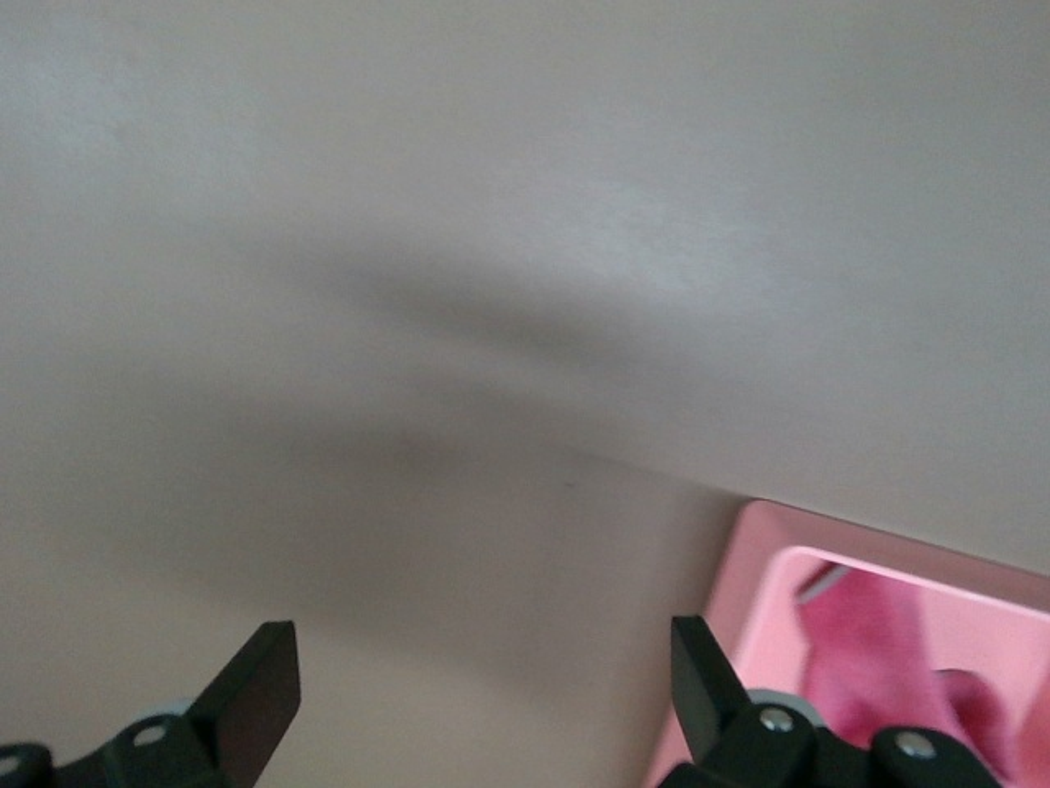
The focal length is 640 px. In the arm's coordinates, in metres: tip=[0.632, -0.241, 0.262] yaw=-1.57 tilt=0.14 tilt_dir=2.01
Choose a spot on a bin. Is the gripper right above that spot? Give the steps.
Bin: at (770, 560)
Where the gripper would land: (557, 417)
Error right in the image ≈ 0.119 m
Error up in the image ≈ -0.057 m
Image right, in the arm's axes = (cos(yaw), sin(yaw)) = (cos(-1.57), sin(-1.57)) = (0.001, -1.000)
Image up, in the arm's axes = (-sin(yaw), cos(yaw)) = (1.000, 0.001)
Move = error right × image right + error up × image up = 0.119 × (0.001, -1.000) + (-0.057) × (1.000, 0.001) = (-0.057, -0.119) m
Goal = tip + move = (0.632, -0.241) + (-0.057, -0.119) = (0.575, -0.360) m
Length of the move = √((-0.057)² + (-0.119)²) = 0.132 m
Lined up (within 0.02 m)? 0.132 ≥ 0.02, so no
